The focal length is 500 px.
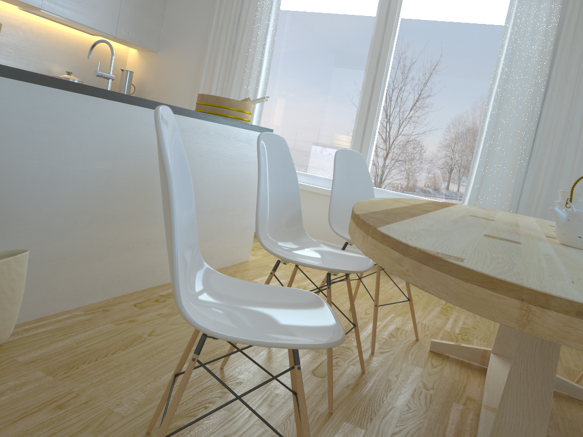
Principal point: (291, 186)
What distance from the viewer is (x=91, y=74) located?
5008 mm

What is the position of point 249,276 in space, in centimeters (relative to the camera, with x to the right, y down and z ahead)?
(-26, 57, 319)

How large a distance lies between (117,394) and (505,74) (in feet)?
11.4

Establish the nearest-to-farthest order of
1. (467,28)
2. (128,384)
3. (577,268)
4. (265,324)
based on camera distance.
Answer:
(577,268)
(265,324)
(128,384)
(467,28)

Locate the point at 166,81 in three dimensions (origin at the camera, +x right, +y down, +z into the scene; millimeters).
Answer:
(-1284, -1086, 5179)

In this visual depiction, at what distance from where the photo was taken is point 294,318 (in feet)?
4.01

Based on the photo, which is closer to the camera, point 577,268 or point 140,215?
point 577,268

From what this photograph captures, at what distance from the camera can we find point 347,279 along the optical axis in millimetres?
2006

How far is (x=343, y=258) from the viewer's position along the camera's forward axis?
203 cm

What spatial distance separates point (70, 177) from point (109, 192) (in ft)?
0.76

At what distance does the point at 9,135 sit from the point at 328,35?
3.33 meters

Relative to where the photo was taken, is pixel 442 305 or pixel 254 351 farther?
pixel 442 305

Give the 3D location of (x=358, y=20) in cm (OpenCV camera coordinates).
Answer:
(60, -147, 445)

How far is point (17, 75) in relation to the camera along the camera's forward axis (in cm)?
173

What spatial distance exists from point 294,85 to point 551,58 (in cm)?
213

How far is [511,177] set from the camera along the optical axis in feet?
12.3

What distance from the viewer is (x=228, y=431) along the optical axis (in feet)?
4.90

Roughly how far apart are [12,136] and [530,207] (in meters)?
3.38

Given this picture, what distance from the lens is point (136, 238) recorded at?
2457 millimetres

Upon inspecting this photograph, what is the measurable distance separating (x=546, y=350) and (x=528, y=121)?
9.73 ft

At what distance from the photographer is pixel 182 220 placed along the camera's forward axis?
126 cm

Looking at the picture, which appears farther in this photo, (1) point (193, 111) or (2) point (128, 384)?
(1) point (193, 111)

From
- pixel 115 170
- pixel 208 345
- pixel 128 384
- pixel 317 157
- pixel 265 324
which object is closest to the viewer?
pixel 265 324
